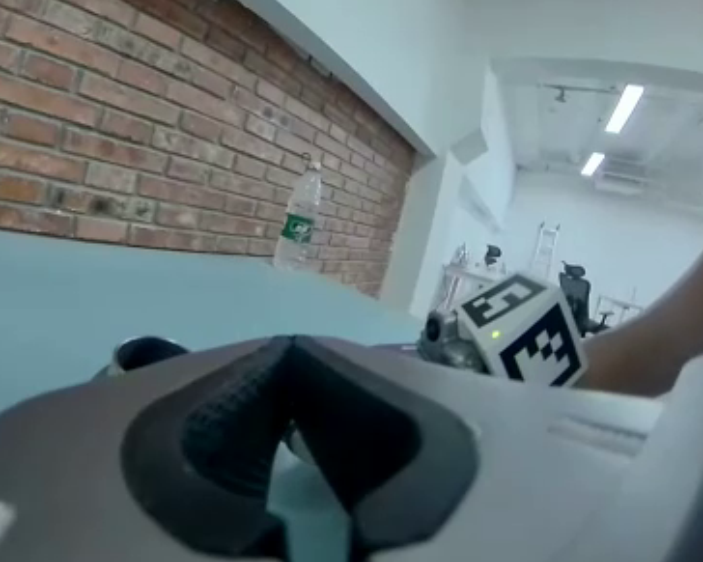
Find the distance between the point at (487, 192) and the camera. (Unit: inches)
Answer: 118.0 inches
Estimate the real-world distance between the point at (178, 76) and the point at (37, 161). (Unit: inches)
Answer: 13.6 inches
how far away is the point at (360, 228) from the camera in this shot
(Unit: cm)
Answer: 130.7 centimeters
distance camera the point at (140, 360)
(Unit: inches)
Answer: 4.9 inches
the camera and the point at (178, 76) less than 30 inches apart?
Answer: yep
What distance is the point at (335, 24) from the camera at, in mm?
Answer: 597 millimeters
